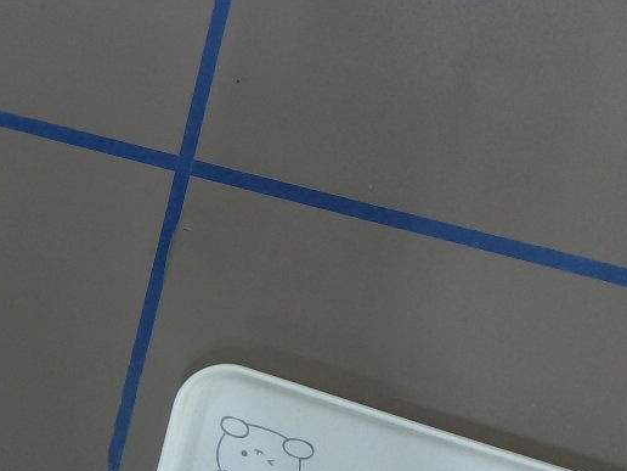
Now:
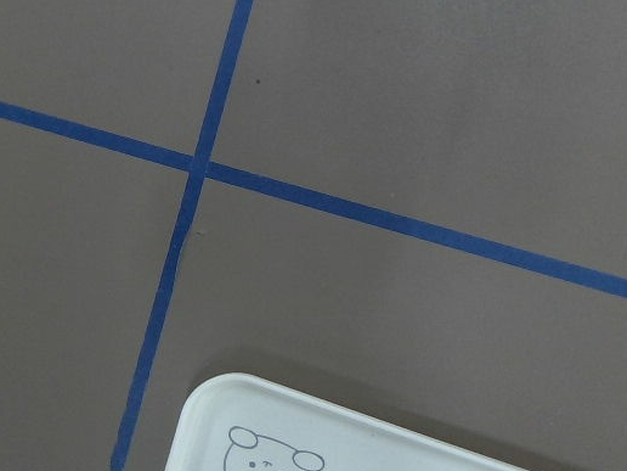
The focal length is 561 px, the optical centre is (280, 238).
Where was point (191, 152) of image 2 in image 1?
[175, 152]
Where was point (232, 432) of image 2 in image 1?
[224, 422]
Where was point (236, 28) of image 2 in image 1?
[216, 30]
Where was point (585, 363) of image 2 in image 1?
[564, 345]
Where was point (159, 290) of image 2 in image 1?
[150, 286]
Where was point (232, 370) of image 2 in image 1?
[222, 361]
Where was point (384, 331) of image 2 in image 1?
[368, 320]
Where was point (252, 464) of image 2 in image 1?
[244, 453]
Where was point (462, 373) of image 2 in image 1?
[445, 358]
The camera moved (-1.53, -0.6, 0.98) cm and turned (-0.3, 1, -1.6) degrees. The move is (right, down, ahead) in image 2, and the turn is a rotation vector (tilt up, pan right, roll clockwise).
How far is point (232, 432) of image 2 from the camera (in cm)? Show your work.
Same point in image 1: (224, 422)
Lens distortion: small
Corrected for the turn = (224, 422) rotated by (0.3, -1, 1.6) degrees = (209, 417)
Disparity in x = 209 - 232 = -23 px
Pixels from centre = 209 - 280 = -71 px
Depth = (focal length * move right - pixels from centre * move ahead) / disparity = (561 * (-1.53) - (-71) * 0.98) / (-23) = (-858.33 - (-69.58)) / (-23) = -788.75 / (-23) = 34.3 cm
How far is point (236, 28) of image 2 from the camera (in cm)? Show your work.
Same point in image 1: (216, 30)
Lens distortion: small
Corrected for the turn = (216, 30) rotated by (0.3, -1, 1.6) degrees = (212, 24)
Disparity in x = 212 - 236 = -24 px
Pixels from centre = 212 - 280 = -68 px
Depth = (focal length * move right - pixels from centre * move ahead) / disparity = (561 * (-1.53) - (-68) * 0.98) / (-24) = (-858.33 - (-66.64)) / (-24) = -791.69 / (-24) = 33.0 cm
